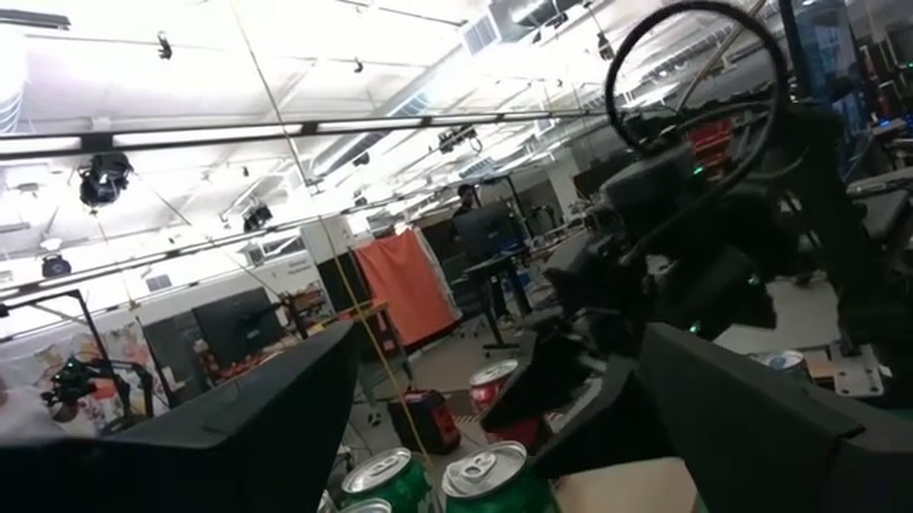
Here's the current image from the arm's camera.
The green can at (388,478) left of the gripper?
Yes.

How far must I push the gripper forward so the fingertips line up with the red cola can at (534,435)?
258 mm.

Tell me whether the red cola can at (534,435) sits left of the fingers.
No.

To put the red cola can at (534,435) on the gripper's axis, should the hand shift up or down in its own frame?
Down.

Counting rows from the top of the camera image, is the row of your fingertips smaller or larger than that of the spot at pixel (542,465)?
Smaller.

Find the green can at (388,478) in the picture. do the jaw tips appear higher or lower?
Higher.

